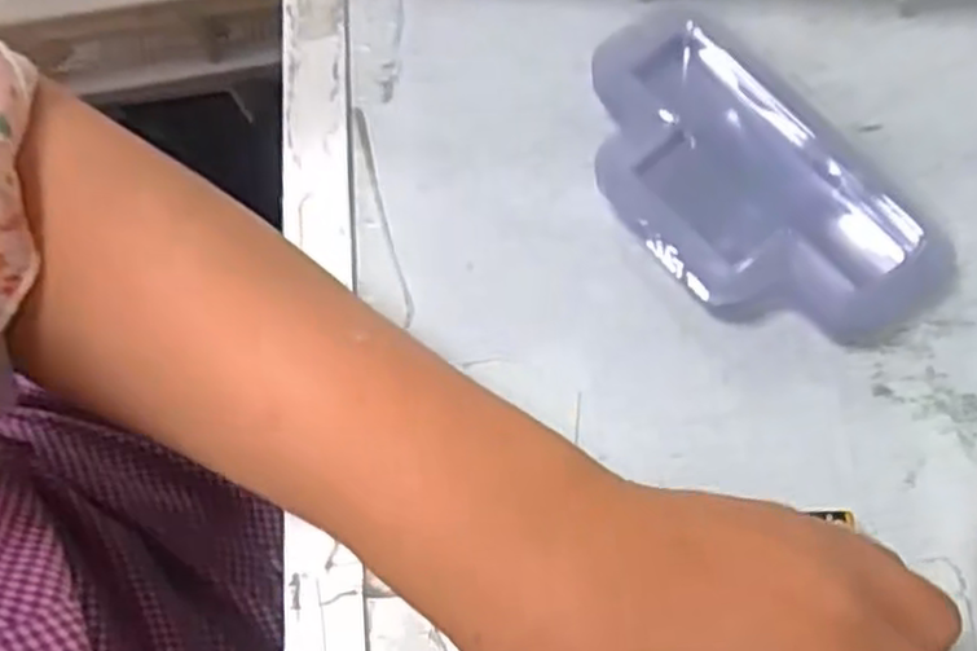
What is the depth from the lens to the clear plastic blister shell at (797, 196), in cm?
31.4
